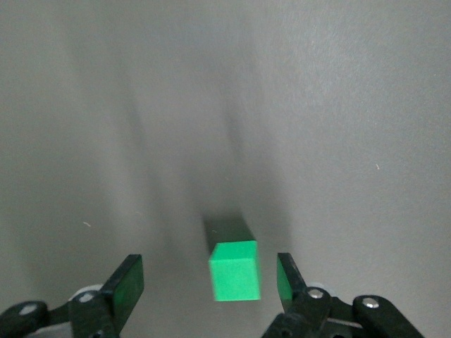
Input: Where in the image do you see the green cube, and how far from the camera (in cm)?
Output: [236, 270], 20.8 cm
